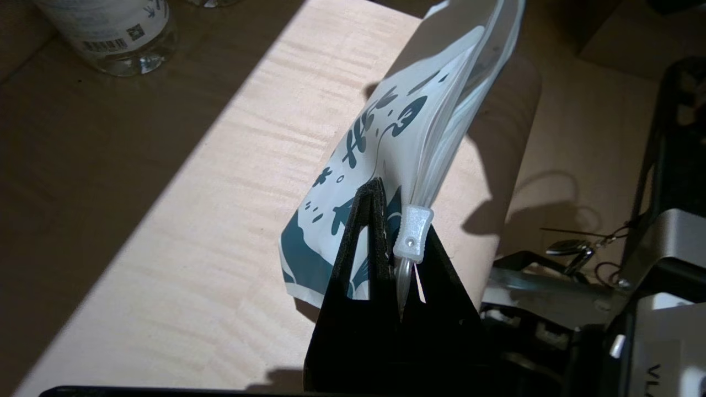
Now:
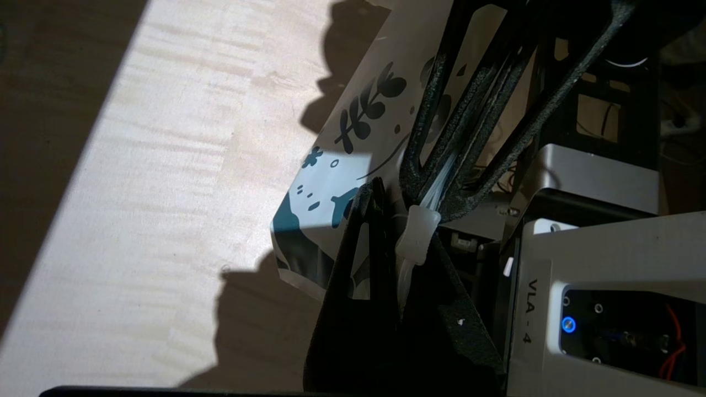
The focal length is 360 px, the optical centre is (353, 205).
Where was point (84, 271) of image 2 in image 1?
[182, 228]
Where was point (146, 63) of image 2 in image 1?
[274, 69]
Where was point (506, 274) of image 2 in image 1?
[614, 355]
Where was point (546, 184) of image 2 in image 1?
[669, 253]
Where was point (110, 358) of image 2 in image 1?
[182, 314]
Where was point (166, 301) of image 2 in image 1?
[244, 271]
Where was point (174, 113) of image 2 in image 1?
[288, 109]
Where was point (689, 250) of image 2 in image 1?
out of view
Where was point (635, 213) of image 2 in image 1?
out of view
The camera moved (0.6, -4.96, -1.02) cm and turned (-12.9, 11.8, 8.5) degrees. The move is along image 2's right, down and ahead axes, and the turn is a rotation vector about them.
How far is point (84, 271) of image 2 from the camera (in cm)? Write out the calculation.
Same point in image 1: (182, 228)
Lens distortion: small
Without the rotation = (182, 228) rotated by (12.9, -11.8, -8.5) degrees = (79, 179)
Parallax in y = 179 - 271 = -92 px
Pixels from centre = 179 - 205 = -26 px
Depth = (focal length * move down - pixels from centre * move ahead) / parallax = (360 * (-4.96) - (-26) * (-1.02)) / (-92) = (-1785.6 - 26.52) / (-92) = -1812.12 / (-92) = 19.7 cm
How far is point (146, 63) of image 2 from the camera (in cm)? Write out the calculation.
Same point in image 1: (274, 69)
Lens distortion: small
Without the rotation = (274, 69) rotated by (12.9, -11.8, -8.5) degrees = (144, -28)
Parallax in y = -28 - 63 = -91 px
Pixels from centre = -28 - 205 = -233 px
Depth = (focal length * move down - pixels from centre * move ahead) / parallax = (360 * (-4.96) - (-233) * (-1.02)) / (-91) = (-1785.6 - 237.66) / (-91) = -2023.26 / (-91) = 22.2 cm
